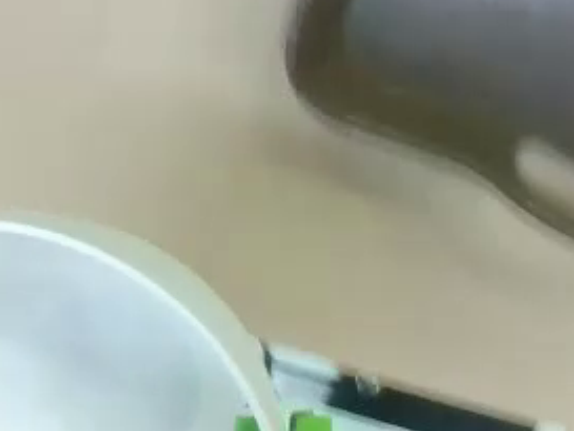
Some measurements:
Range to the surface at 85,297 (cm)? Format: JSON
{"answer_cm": 15.9}

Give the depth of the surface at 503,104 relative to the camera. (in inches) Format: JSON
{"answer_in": 12.1}

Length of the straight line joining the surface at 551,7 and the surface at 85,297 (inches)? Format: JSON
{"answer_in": 8.9}

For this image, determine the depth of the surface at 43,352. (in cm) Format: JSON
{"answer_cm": 16.4}

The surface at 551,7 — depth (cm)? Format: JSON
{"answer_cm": 29.0}

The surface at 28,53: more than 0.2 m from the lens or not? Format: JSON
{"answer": true}

